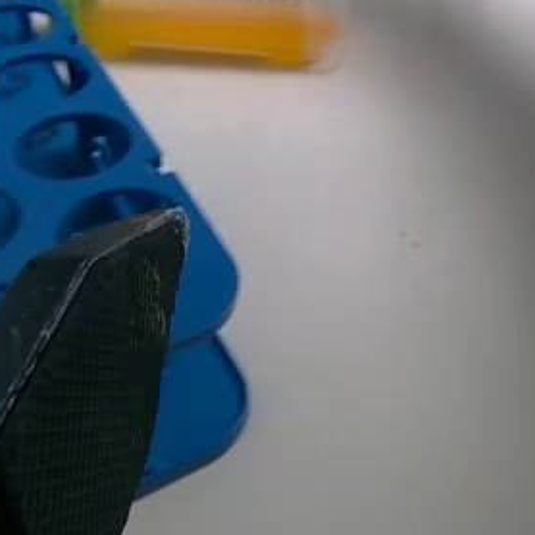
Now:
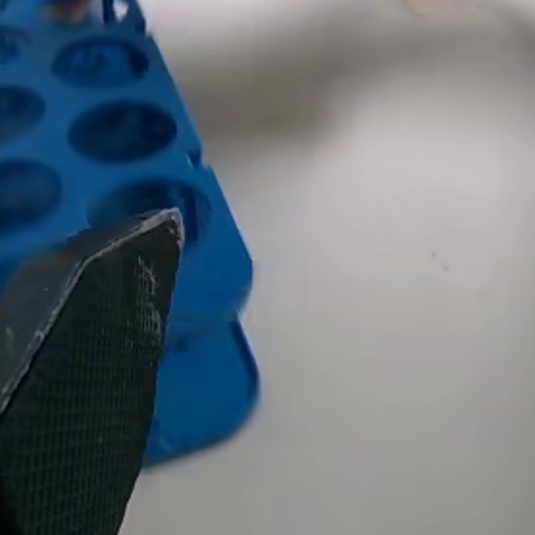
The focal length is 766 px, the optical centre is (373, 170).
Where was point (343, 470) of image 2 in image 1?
[345, 464]
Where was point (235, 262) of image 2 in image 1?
[216, 265]
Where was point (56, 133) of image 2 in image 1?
[2, 154]
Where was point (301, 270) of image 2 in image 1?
[270, 271]
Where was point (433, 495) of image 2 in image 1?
[439, 476]
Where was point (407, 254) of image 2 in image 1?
[374, 243]
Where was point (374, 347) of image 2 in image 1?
[356, 338]
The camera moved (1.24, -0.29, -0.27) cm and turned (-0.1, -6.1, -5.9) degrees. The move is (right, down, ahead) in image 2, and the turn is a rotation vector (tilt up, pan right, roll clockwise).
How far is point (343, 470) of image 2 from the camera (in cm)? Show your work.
Match in image 1: (345, 464)
Lens distortion: small
With the camera's turn undone = (345, 464) rotated by (0.1, 6.1, 5.9) degrees = (396, 462)
Shift in x = 396 - 343 = 53 px
Pixels from centre = 396 - 373 = 23 px
Depth = (focal length * move right - pixels from centre * move ahead) / shift = (766 * 1.24 - 23 * (-0.27)) / 53 = (949.84 - (-6.21)) / 53 = 956.05 / 53 = 18.0 cm
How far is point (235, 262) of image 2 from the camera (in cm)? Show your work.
Match in image 1: (216, 265)
Lens distortion: small
With the camera's turn undone = (216, 265) rotated by (0.1, 6.1, 5.9) degrees = (291, 250)
Shift in x = 291 - 235 = 56 px
Pixels from centre = 291 - 373 = -82 px
Depth = (focal length * move right - pixels from centre * move ahead) / shift = (766 * 1.24 - (-82) * (-0.27)) / 56 = (949.84 - 22.14) / 56 = 927.7 / 56 = 16.6 cm
